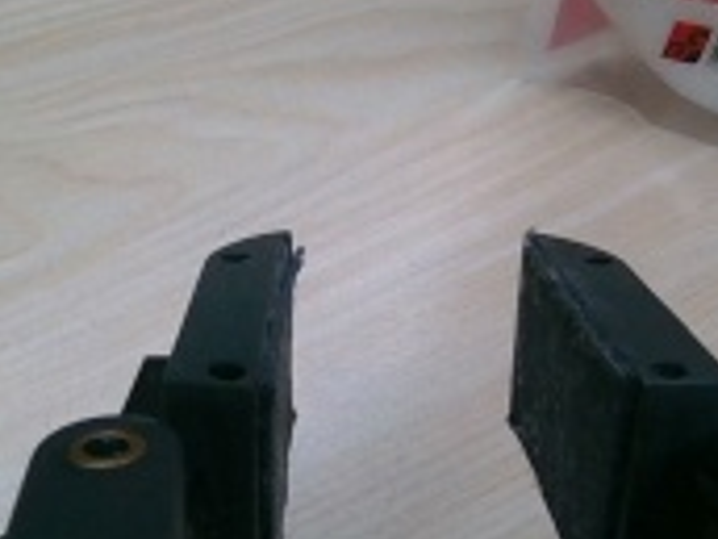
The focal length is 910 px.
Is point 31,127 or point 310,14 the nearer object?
point 31,127

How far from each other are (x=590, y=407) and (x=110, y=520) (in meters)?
0.05

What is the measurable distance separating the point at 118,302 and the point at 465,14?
0.12 m

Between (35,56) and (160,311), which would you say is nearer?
(160,311)

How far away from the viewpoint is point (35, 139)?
194 millimetres

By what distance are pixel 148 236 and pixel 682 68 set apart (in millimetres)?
120

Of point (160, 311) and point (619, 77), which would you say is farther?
point (619, 77)

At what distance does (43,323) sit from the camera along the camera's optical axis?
0.17m

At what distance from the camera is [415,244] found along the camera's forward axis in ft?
0.61

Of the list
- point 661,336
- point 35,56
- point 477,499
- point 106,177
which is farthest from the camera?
point 35,56

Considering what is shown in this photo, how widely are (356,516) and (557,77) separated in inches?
4.82

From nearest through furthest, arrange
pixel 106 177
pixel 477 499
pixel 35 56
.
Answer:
1. pixel 477 499
2. pixel 106 177
3. pixel 35 56

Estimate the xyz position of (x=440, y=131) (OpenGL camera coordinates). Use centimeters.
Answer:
(1.8, 3.1, -20.8)

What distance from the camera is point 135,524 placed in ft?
0.21

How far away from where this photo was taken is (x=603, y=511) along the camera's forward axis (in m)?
0.08

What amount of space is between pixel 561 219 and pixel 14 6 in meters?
0.14

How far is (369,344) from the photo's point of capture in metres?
0.17

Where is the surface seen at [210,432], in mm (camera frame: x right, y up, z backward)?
(-13, -14, -79)

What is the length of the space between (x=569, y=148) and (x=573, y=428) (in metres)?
0.13

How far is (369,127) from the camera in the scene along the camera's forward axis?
0.677ft

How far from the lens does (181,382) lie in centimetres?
7.9

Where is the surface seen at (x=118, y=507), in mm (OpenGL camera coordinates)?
(-18, -18, -67)

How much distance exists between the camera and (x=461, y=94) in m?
0.22
